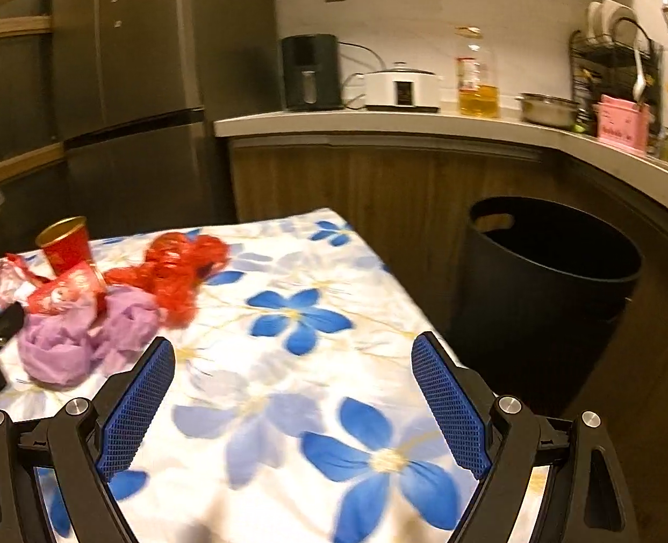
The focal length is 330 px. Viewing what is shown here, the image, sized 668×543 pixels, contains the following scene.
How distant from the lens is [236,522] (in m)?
0.134

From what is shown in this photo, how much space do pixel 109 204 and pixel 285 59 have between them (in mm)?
841

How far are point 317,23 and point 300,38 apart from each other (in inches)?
10.37

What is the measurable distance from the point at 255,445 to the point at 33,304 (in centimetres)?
24.2

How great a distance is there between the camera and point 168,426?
0.181 metres

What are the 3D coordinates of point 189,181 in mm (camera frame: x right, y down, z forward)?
(-406, -256, 842)

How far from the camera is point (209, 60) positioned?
77.2 centimetres

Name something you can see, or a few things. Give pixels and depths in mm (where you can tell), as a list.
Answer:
- black bin [545,281]: 226 mm
- kitchen counter [406,126]: 760 mm
- air fryer [311,72]: 991 mm
- dish rack [615,66]

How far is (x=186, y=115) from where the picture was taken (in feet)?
2.473

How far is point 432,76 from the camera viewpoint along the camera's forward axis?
922 millimetres

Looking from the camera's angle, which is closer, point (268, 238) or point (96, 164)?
point (268, 238)

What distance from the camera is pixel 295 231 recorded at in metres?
0.510

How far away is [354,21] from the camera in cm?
107.4

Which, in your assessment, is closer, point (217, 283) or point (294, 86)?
point (217, 283)

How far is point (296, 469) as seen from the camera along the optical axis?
167 mm

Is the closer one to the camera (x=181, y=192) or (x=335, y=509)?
(x=335, y=509)

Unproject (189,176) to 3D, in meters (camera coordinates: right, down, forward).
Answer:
(-0.406, -0.268, 0.835)

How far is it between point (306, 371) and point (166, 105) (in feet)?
2.799
